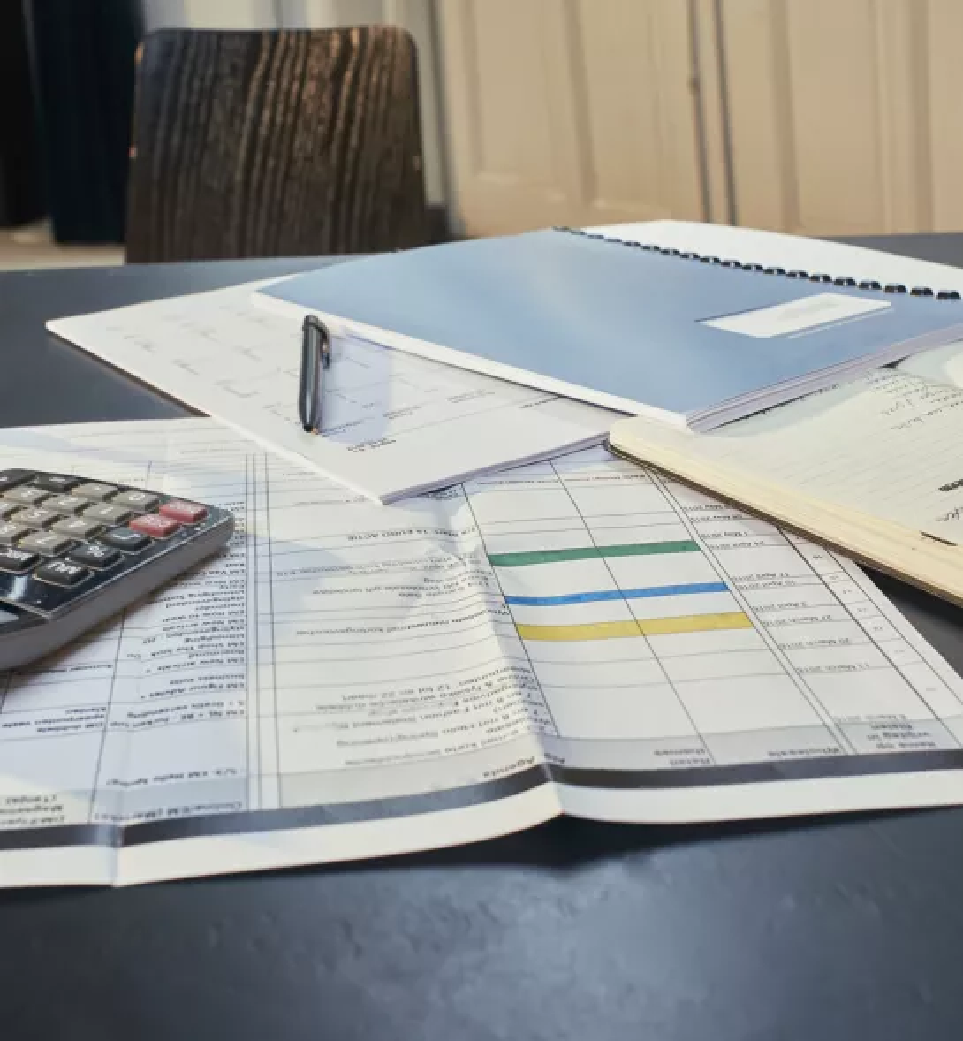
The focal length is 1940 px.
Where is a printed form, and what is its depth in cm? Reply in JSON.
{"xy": [361, 393], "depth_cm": 94.7}
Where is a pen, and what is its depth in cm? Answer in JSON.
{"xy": [311, 372], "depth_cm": 94.8}
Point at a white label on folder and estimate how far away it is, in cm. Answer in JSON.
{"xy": [797, 315], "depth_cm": 97.9}
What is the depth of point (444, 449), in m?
0.863
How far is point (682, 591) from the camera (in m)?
0.723
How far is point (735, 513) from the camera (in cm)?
78.7
